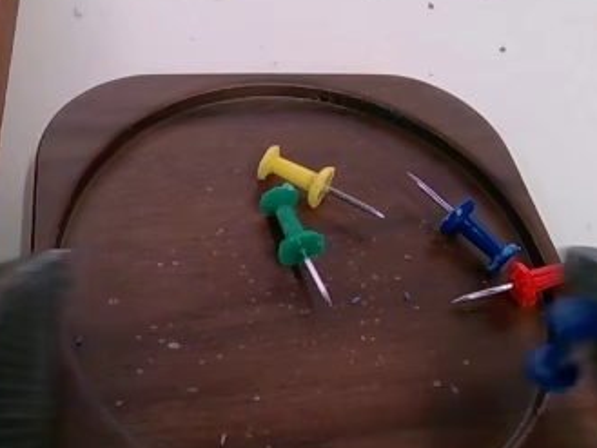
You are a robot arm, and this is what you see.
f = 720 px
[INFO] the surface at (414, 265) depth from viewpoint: 141 millimetres
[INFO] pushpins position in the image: (298, 233)
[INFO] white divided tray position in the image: not found
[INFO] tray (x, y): (182, 418)
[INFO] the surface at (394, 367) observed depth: 124 millimetres
